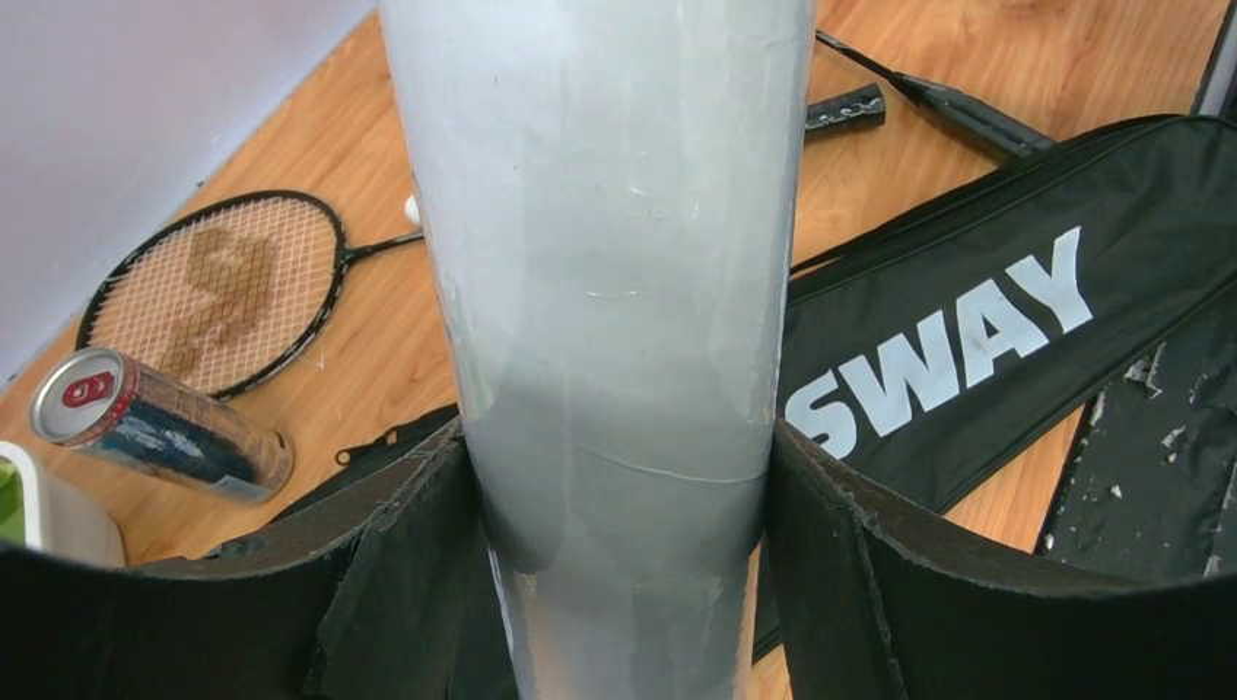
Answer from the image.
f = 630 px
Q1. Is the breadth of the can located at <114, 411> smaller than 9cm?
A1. yes

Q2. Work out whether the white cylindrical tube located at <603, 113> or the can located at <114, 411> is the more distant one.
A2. the can

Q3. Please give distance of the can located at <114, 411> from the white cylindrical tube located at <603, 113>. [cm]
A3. ~34.8cm

